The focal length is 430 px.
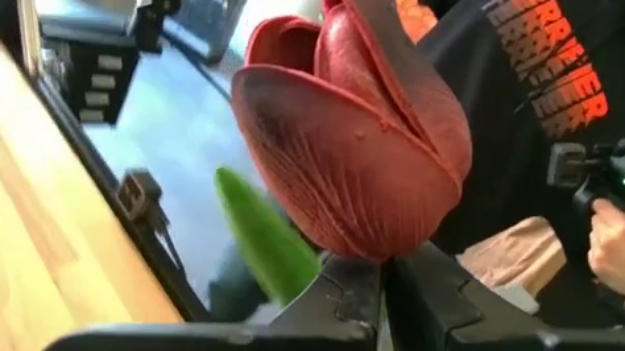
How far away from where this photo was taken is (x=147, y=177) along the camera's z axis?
0.535 metres

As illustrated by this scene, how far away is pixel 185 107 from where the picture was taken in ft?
8.626

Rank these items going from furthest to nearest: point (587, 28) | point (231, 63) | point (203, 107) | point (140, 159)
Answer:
point (231, 63), point (203, 107), point (140, 159), point (587, 28)

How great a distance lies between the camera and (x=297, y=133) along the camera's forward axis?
0.088 meters

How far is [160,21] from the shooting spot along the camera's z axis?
88.0 centimetres

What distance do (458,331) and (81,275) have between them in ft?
1.597

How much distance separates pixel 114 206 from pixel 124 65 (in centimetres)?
44.3

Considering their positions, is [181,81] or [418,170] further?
[181,81]

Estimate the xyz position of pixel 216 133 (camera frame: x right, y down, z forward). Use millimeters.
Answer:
(-563, -247, 2552)

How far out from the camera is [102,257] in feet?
1.598

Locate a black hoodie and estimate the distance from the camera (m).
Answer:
(543, 93), 0.627 m

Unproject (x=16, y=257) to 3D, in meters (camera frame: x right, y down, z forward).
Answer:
(-0.293, 0.081, 0.438)

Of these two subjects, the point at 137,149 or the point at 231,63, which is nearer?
the point at 137,149

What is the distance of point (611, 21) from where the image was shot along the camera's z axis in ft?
1.964

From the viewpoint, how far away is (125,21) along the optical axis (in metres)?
0.904

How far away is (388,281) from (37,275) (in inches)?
18.10

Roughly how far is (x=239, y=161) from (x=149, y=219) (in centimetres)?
192.8

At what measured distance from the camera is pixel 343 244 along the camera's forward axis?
8.9cm

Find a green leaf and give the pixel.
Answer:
(263, 244)
